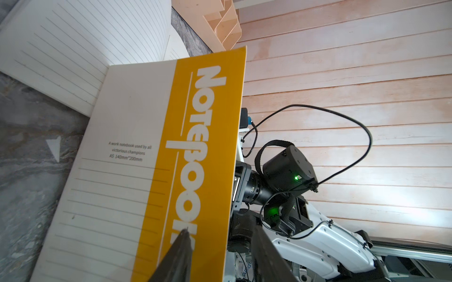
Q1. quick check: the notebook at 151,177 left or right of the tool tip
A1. left

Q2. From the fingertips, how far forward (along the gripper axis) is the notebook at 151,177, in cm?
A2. 3.0 cm

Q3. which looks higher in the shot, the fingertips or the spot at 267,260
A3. the fingertips

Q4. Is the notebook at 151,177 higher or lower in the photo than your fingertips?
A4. higher

